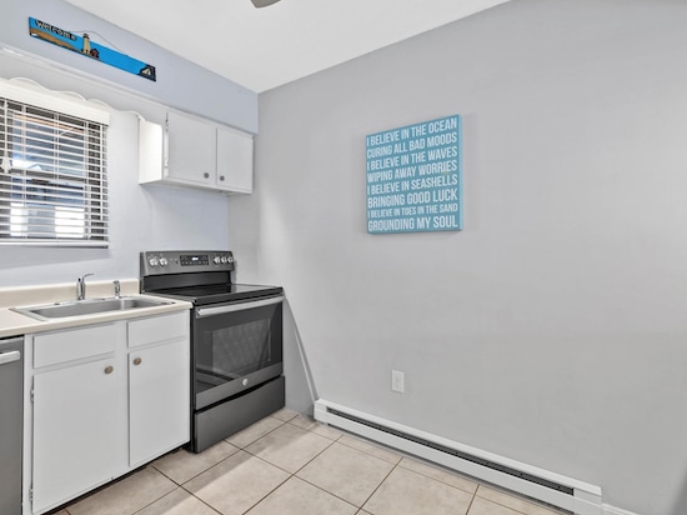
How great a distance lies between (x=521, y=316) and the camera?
1910 millimetres

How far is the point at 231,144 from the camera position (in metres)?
2.79

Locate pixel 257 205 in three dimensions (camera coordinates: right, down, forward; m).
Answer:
(-0.69, -0.41, 2.95)

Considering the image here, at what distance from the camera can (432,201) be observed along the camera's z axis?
2.13 m

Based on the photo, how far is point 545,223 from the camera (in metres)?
1.84

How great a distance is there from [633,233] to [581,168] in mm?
354

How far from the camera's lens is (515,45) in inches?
75.1

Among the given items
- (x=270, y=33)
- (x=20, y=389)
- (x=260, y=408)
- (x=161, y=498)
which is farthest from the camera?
(x=260, y=408)

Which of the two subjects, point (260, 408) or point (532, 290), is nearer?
point (532, 290)

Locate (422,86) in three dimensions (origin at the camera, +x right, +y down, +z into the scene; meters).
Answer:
(0.45, -0.98, 2.18)

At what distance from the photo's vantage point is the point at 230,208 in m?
3.12

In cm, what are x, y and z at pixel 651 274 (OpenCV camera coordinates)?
(128, 7, 162)

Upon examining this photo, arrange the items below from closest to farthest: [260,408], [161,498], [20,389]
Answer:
[20,389] < [161,498] < [260,408]

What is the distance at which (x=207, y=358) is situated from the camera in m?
2.24

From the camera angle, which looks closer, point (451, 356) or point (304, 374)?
point (451, 356)

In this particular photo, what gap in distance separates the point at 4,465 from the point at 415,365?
1.95 meters

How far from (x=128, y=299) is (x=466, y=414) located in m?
2.13

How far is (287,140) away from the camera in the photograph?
2775mm

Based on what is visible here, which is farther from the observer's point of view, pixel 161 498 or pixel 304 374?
pixel 304 374

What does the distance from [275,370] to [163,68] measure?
2163mm

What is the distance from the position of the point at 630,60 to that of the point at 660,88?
17cm

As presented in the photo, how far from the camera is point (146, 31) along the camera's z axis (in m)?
2.12

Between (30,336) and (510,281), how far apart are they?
2195 millimetres
